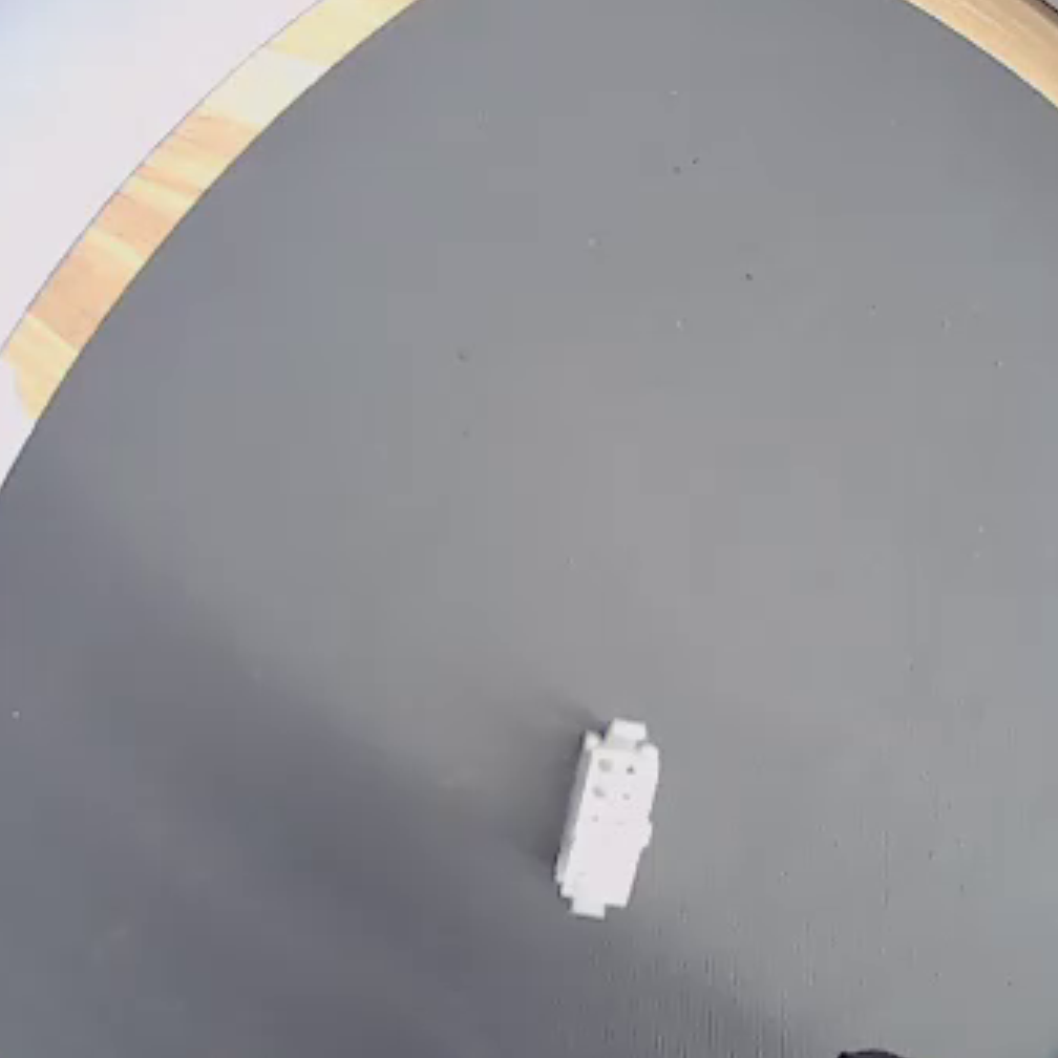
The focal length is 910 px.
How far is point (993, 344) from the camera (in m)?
0.153
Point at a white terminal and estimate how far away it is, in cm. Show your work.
Position in the image: (606, 839)
Endpoints: (571, 811), (648, 827)
Size in the image = sqrt((648 - 571)^2 + (827 - 811)^2) = 79 px
Physical size ≈ 1.2 cm
Distance = focal length * physical size / size in the image = 910 * 1.2 / 79 = 13.8 cm
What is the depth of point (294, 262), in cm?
15.8
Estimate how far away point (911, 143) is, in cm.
15.6
